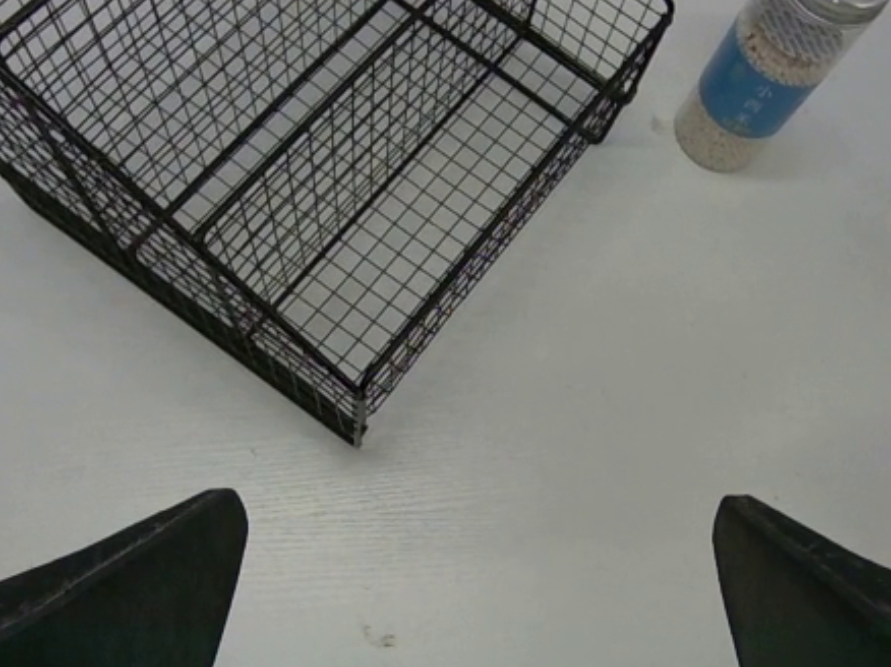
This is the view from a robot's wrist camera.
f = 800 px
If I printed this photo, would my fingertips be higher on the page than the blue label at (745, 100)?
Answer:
No.
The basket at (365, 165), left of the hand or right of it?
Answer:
Left.
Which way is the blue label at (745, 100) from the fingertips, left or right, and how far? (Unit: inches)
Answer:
Right by 5.3 in.
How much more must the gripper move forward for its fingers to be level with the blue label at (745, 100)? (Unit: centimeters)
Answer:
33.4 cm.
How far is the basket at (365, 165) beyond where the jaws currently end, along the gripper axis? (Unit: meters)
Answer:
0.324 m.
